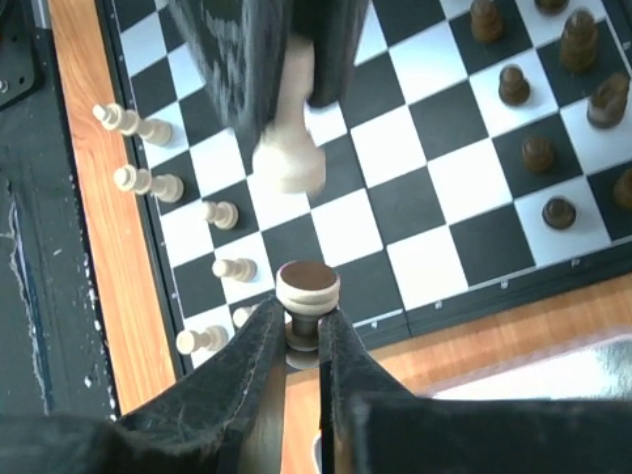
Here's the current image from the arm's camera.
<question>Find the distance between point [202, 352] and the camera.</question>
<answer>35.3 centimeters</answer>
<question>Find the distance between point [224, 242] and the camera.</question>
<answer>35.5 centimeters</answer>
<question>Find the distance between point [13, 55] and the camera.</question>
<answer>47.6 centimeters</answer>
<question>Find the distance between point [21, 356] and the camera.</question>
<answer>44.9 centimeters</answer>
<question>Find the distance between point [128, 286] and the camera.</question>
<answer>41.2 centimeters</answer>
